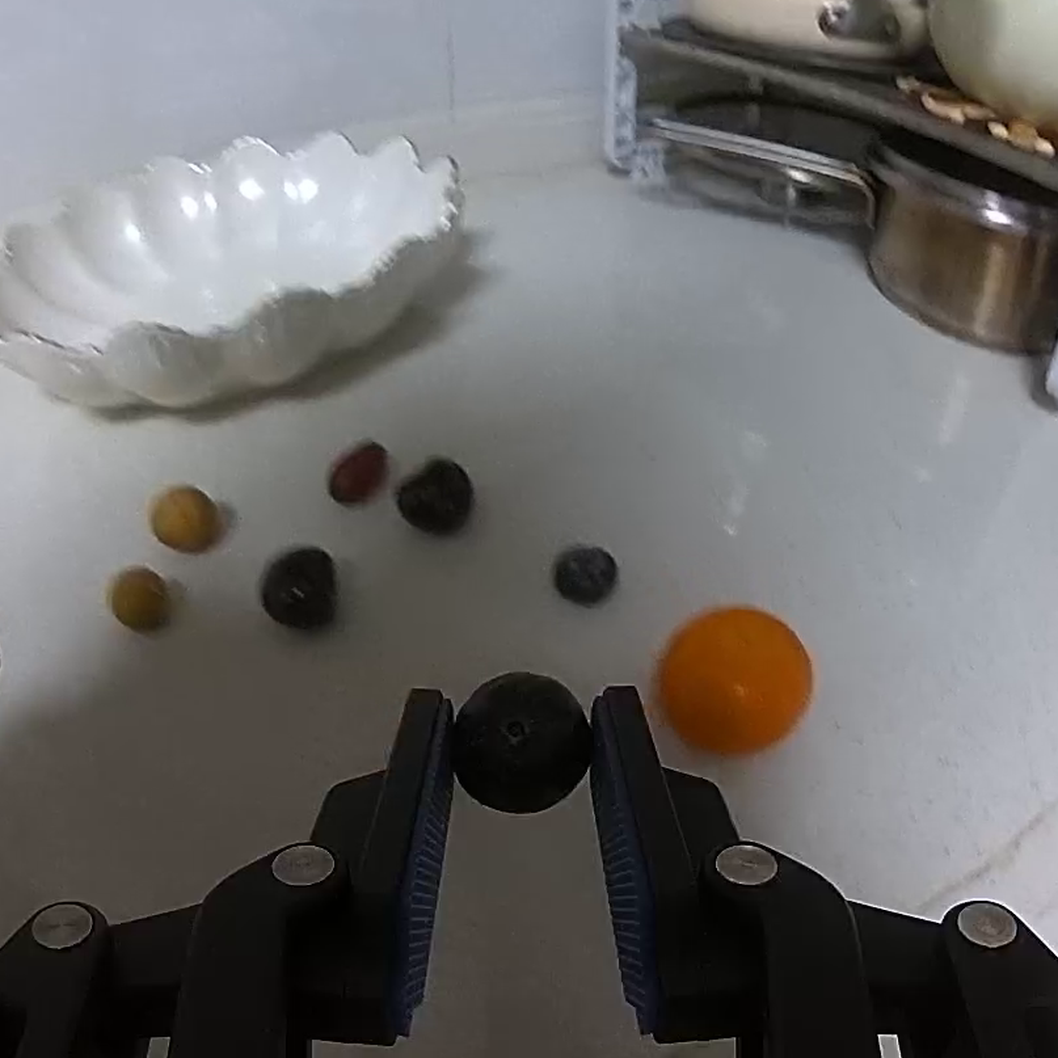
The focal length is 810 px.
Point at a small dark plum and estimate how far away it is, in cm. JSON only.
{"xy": [523, 744], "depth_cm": 11.4}
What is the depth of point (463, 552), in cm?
29.6
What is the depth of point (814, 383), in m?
0.382
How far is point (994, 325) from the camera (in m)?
0.399
